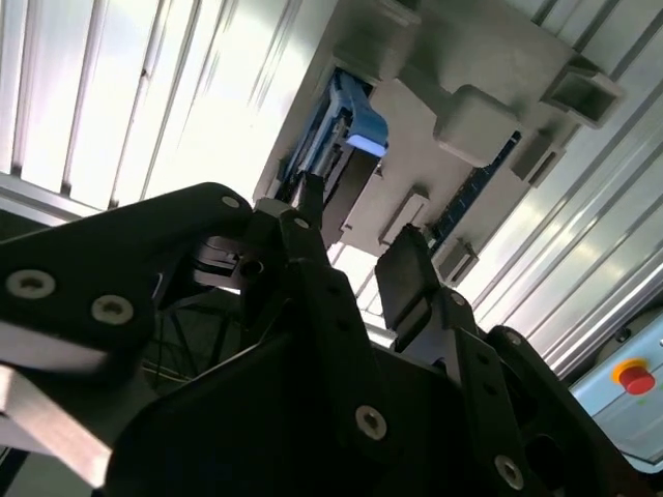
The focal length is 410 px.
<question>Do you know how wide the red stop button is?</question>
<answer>0.027m</answer>
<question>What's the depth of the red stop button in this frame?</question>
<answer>0.407m</answer>
